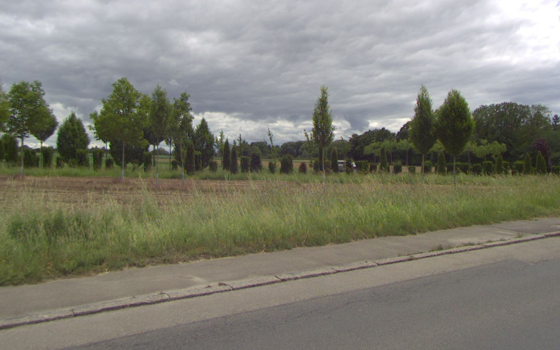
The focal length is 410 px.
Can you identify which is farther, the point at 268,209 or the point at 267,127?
the point at 267,127

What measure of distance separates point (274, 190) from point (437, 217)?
12.5 ft

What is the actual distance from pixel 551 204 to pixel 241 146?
30730 mm

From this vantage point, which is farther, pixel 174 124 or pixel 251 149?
pixel 251 149

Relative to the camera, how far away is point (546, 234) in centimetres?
909

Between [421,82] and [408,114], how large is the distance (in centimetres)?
179

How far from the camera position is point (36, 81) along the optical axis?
2168cm

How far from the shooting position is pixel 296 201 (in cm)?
1035

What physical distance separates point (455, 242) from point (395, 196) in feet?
10.3

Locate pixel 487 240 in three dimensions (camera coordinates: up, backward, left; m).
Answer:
(-1.16, -8.13, -3.89)

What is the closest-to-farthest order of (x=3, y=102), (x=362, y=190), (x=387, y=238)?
(x=387, y=238), (x=362, y=190), (x=3, y=102)

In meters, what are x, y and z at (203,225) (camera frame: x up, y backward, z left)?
(-0.87, -7.35, 1.37)

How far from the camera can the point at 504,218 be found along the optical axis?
1085cm

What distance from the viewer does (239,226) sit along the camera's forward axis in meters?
7.23

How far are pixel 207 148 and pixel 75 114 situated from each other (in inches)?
539

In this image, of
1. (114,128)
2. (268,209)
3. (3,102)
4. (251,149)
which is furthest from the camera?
(251,149)

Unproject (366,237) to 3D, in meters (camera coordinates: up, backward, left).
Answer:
(-1.14, -8.10, -1.63)

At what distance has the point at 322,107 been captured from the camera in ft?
66.1

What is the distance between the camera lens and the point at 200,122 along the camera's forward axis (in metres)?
40.6

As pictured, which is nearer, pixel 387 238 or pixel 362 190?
pixel 387 238

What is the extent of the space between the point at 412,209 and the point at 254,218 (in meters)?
4.16

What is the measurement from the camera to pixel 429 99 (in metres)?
23.2

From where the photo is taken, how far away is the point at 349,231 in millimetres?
8163
